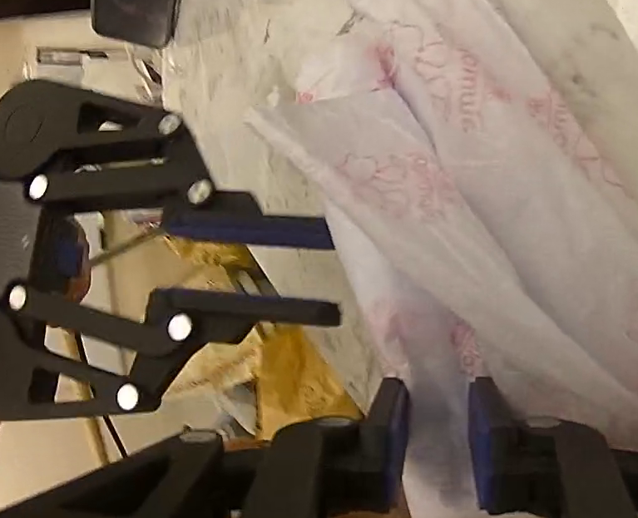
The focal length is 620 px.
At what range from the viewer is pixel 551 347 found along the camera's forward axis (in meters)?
0.109

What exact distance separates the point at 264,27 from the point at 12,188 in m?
0.150

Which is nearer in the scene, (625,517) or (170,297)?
(625,517)

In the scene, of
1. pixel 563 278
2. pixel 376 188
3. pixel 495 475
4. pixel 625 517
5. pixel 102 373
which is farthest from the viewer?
pixel 102 373

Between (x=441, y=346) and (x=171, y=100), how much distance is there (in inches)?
18.59

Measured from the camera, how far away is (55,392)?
200mm

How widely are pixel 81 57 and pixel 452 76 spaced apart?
5.526ft

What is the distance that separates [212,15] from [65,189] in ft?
0.753

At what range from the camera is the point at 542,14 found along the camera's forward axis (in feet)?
0.409

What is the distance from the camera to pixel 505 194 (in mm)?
123

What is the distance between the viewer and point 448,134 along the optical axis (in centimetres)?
13.5

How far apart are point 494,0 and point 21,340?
182 mm

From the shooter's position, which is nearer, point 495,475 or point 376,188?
point 495,475

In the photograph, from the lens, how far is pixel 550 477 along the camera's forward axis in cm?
8.3

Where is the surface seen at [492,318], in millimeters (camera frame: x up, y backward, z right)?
(-12, -120, 35)

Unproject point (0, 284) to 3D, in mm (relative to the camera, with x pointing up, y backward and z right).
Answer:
(-9, -203, -116)

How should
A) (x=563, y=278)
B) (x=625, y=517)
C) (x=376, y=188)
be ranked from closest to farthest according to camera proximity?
1. (x=625, y=517)
2. (x=563, y=278)
3. (x=376, y=188)

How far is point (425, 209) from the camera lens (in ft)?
0.425

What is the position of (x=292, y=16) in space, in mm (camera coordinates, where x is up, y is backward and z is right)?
(106, -260, -15)

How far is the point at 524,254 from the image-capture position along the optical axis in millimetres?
121

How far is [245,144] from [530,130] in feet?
0.795

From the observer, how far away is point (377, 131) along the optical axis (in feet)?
0.468

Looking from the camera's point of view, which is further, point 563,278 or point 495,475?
point 563,278
